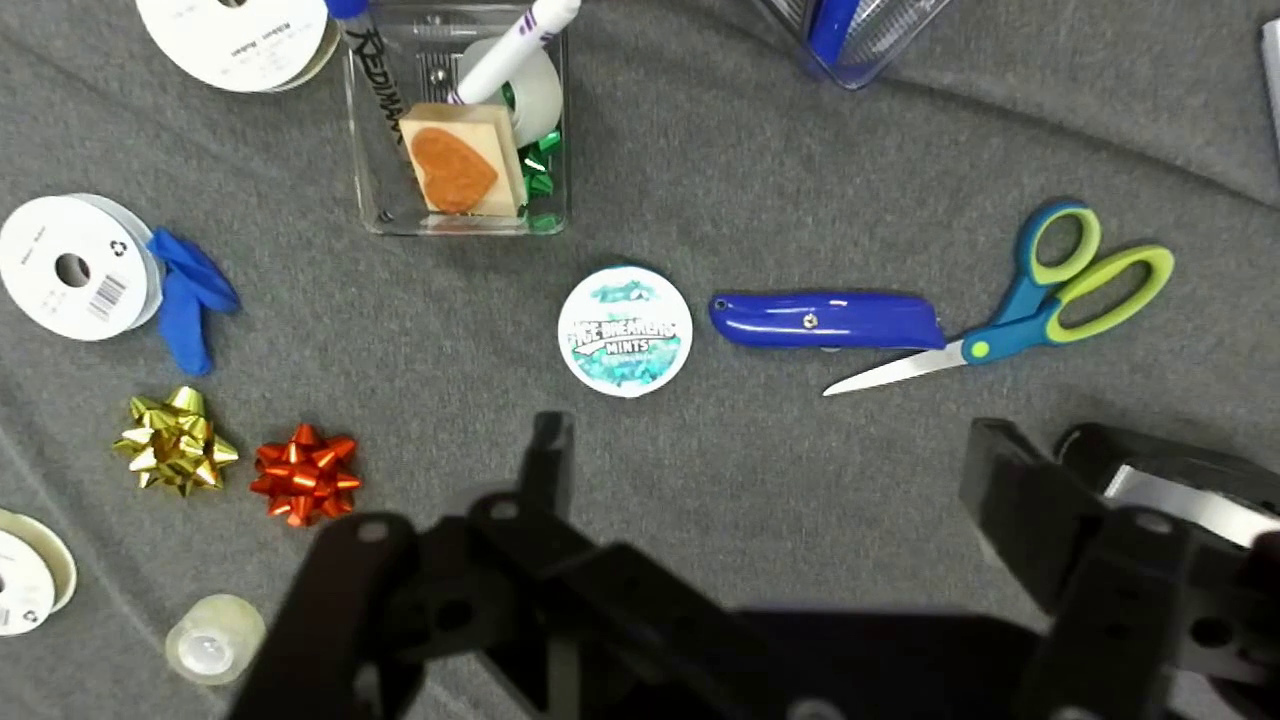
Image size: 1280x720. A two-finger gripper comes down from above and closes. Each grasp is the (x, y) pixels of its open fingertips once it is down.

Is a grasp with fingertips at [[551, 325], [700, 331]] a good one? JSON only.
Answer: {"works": true}

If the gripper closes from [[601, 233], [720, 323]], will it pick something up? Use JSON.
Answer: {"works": false, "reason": "slips"}

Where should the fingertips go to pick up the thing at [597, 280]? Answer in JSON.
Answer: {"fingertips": [[551, 324], [700, 332]]}

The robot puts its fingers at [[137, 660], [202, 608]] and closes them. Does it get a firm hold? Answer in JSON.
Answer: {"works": false, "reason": "finger_hits_object"}

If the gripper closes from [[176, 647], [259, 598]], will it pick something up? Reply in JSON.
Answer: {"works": true}

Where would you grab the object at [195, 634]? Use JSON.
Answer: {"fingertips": [[175, 600], [266, 657]]}

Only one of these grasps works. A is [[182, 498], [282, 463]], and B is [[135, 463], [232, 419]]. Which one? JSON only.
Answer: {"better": "B", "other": "blocked"}

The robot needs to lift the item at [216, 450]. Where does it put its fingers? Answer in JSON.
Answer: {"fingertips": [[124, 458], [238, 422]]}

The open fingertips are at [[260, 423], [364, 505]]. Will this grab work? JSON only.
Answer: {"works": true}

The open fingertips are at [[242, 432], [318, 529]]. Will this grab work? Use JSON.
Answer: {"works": true}

